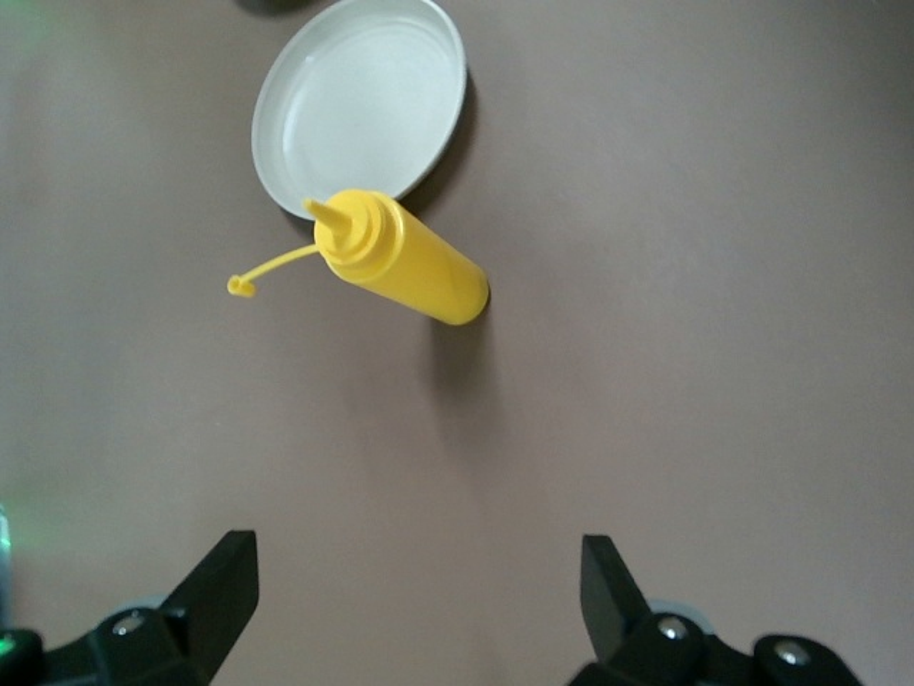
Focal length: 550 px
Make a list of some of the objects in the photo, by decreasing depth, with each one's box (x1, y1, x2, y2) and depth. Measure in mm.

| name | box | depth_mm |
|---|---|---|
| white plate | [251, 0, 467, 219] | 456 |
| yellow squeeze bottle | [228, 190, 490, 324] | 260 |

